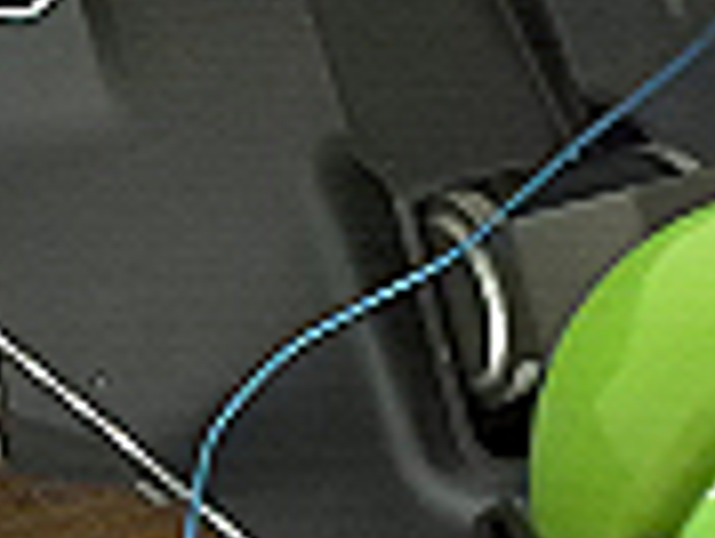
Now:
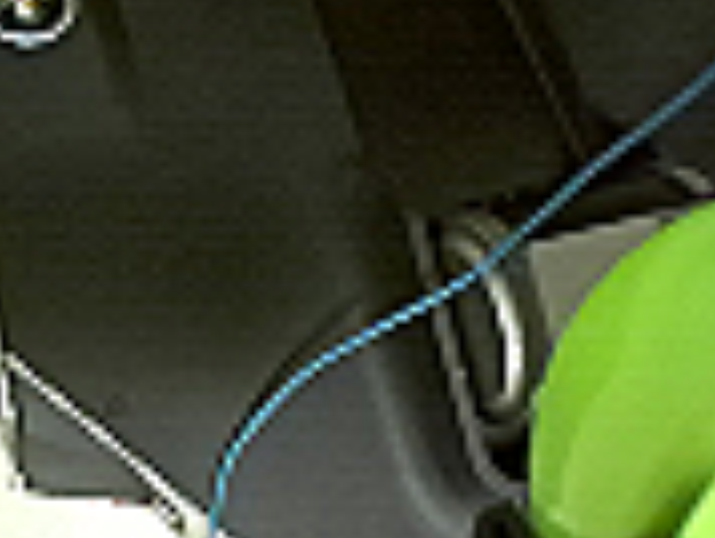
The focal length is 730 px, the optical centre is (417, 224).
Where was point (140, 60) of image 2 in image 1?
[125, 35]
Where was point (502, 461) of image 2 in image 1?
[485, 438]
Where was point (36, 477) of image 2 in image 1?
[19, 453]
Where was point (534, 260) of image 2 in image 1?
[517, 237]
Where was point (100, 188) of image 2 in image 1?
[85, 164]
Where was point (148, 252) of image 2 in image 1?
[133, 228]
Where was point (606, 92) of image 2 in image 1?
[593, 72]
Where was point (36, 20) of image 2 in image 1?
out of view
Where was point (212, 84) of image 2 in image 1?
[198, 60]
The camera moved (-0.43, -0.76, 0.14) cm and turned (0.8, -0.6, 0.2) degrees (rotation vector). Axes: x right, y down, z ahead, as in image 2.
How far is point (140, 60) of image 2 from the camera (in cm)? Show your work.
Match in image 1: (125, 35)
Lens distortion: small
With the camera's turn undone = (125, 35) rotated by (-0.8, 0.6, -0.2) degrees = (134, 48)
Disparity in y = 48 - 60 = -12 px
Pixels from centre = 48 - 224 = -176 px
Depth = (focal length · move down - pixels from centre · move ahead) / disparity = (730 · (-0.76) - (-176) · 0.14) / (-12) = (-554.8 - (-24.64)) / (-12) = -530.16 / (-12) = 44.2 cm
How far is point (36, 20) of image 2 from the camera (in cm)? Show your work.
Match in image 1: out of view, so can't triangulate
Depth by eye ≈ 41.1 cm
